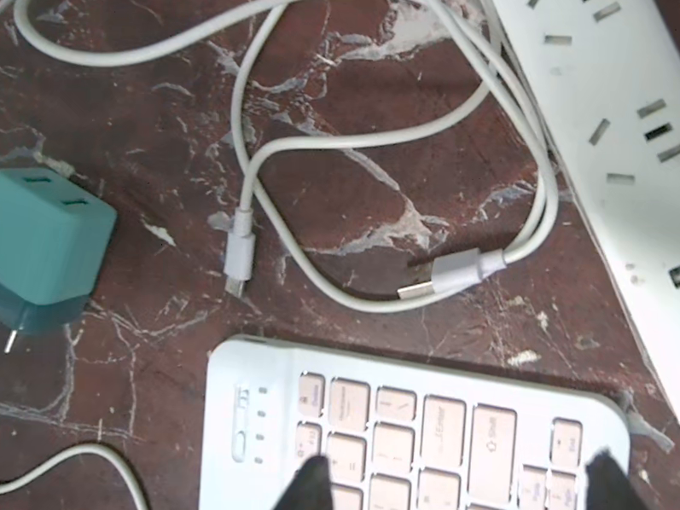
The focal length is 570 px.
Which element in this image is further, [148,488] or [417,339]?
[148,488]

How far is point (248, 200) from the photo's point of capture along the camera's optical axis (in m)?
0.214

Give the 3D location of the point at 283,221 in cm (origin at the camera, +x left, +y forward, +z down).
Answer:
(1.8, 21.8, -1.3)

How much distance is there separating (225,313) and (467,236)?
98 mm

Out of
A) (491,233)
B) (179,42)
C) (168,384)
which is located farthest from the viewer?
(168,384)

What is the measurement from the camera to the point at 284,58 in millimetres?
210

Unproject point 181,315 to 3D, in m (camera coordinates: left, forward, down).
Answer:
(0.057, 0.243, 0.019)

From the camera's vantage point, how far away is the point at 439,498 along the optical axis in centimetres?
20.7

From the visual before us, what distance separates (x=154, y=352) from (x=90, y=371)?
3.0cm

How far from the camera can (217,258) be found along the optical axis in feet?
0.767

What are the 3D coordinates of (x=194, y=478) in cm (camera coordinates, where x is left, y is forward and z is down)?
(5.2, 25.2, 7.7)

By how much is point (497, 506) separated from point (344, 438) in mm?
57

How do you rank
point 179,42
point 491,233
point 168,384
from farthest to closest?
point 168,384
point 179,42
point 491,233

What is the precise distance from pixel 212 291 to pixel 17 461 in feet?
0.376

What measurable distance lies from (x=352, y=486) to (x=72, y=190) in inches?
5.85

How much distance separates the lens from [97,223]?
23.7 cm

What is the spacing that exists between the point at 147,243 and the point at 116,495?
3.74 inches

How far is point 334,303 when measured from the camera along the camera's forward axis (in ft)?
0.715

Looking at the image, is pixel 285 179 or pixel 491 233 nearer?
pixel 491 233

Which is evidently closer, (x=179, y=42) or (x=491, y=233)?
(x=491, y=233)

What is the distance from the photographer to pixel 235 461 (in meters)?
0.236

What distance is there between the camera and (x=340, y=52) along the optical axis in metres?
0.201

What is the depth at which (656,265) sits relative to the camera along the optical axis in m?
0.150
